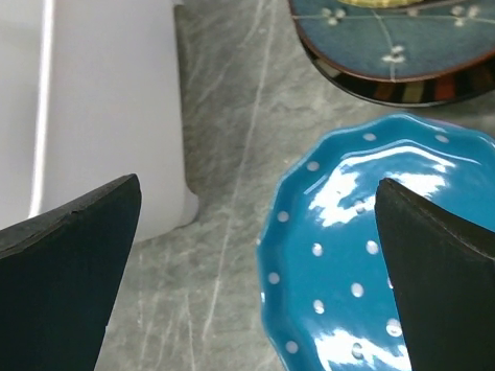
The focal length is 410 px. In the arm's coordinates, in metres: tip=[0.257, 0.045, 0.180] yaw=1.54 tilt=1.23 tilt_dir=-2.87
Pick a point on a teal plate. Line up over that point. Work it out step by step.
Teal plate: at (334, 328)
Going straight down, the gripper lands at: (427, 212)
Error right in the picture: about -0.055 m
Error up in the picture: about -0.075 m
Picture right, in the arm's axes = (cos(yaw), sin(yaw)) = (cos(1.54), sin(1.54)) = (0.031, 1.000)
Picture up, in the arm's axes = (-sin(yaw), cos(yaw)) = (-1.000, 0.031)
Move = error right * picture right + error up * picture up = -0.055 * (0.031, 1.000) + (-0.075) * (-1.000, 0.031) = (0.073, -0.057) m
New position = tip + move = (0.257, 0.045) + (0.073, -0.057) = (0.330, -0.012) m
Length of the move = sqrt(0.073^2 + (-0.057)^2) = 0.093 m
Already lined up (within 0.02 m)? 0.093 >= 0.02, so no
